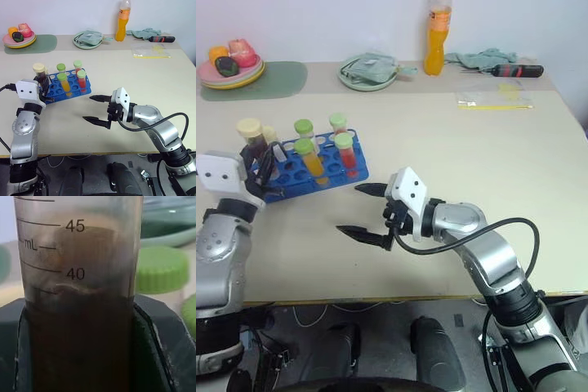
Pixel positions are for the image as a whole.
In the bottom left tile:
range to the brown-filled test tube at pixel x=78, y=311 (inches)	3
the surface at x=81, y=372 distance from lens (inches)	3
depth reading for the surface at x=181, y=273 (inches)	7
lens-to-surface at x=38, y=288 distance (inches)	3
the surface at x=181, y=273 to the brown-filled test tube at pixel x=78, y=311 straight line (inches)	4
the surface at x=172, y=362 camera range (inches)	3
